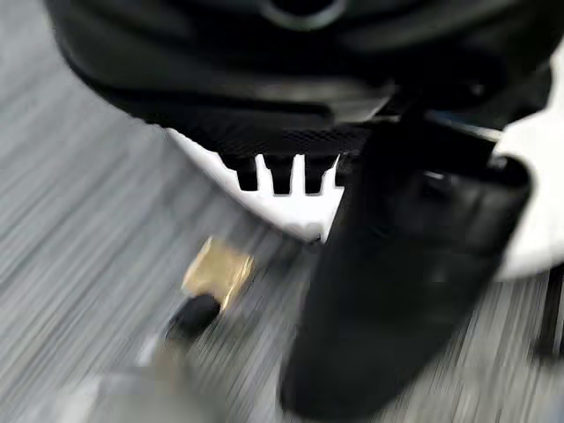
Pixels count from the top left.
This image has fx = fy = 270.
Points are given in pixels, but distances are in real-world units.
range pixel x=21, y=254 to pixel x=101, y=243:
15.3 centimeters
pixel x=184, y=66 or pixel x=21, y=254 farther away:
pixel x=21, y=254
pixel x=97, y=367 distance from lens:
50.5 centimeters
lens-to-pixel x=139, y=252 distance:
58.4 centimeters
